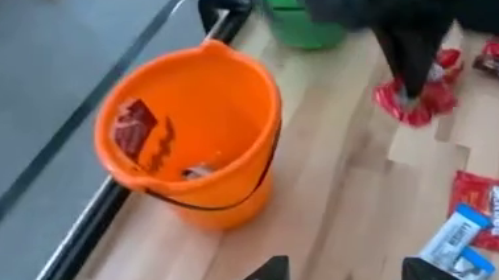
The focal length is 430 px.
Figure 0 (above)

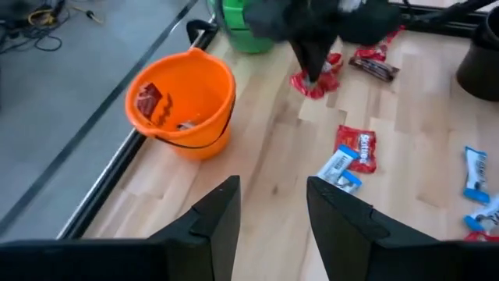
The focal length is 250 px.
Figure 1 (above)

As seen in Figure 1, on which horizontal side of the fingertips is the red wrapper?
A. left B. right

B

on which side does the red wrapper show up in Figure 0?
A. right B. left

A

